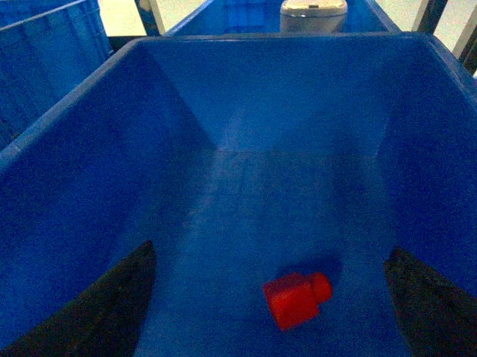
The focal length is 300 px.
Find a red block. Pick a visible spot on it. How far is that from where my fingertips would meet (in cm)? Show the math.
Where the fingertips would meet: at (269, 251), depth ≈ 10.1 cm
Red block: at (296, 298), depth ≈ 25.5 cm
Forward = object depth − fingertip depth = 25.5 − 10.1 = 15.4 cm
Right of the fingertips ≈ 3.7 cm
Down from the fingertips ≈ 7.6 cm
Total distance = √(forward² + right² + down²) = √(15.4² + 3.7² + 7.6²) = 17.6 cm
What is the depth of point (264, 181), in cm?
41.7
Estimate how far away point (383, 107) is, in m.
0.387
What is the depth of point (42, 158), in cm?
22.8
